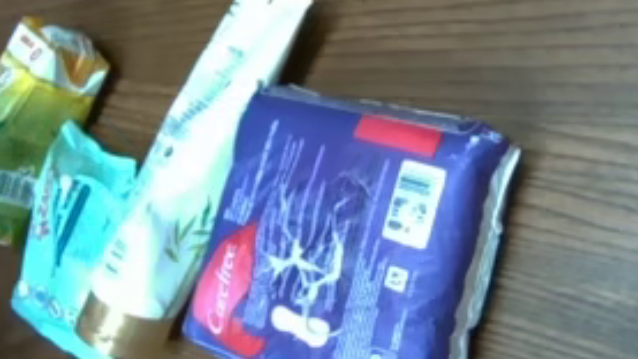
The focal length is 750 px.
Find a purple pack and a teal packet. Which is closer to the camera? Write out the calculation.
Purple pack: pixel (355, 240), depth ~ 30.7 cm
Teal packet: pixel (84, 185), depth ~ 42.4 cm
Depths: 30.7 < 42.4
Closer to the camera: purple pack
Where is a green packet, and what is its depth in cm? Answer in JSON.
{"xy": [47, 77], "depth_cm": 42.8}
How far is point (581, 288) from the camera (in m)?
0.323
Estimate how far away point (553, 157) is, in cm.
33.5
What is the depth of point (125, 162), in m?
0.428
